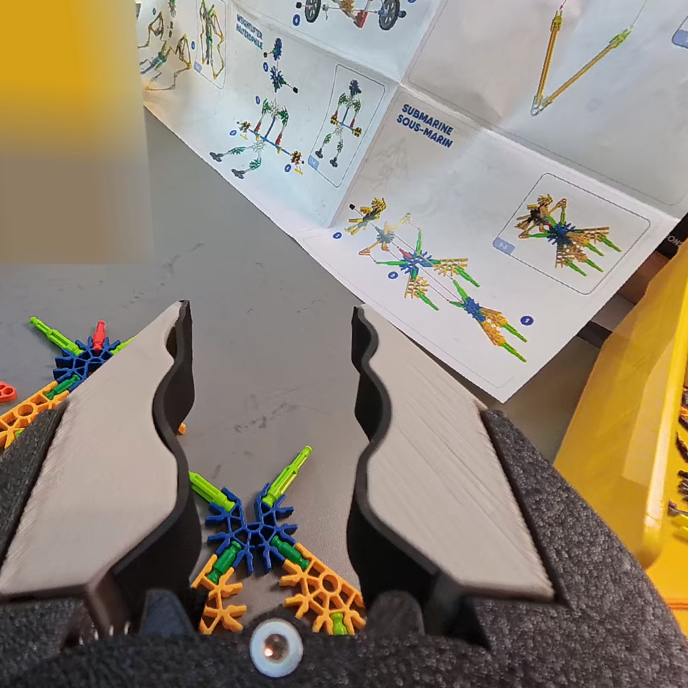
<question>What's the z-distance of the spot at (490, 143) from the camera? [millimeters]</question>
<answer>318 millimeters</answer>
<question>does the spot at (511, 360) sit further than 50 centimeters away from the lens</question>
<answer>no</answer>
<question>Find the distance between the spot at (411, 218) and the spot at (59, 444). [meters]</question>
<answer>0.304 meters</answer>
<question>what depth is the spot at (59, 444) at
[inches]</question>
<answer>3.0 inches</answer>
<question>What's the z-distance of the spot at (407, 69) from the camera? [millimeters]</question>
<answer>313 millimeters</answer>
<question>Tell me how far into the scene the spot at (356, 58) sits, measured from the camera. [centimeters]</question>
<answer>32.8 centimeters</answer>
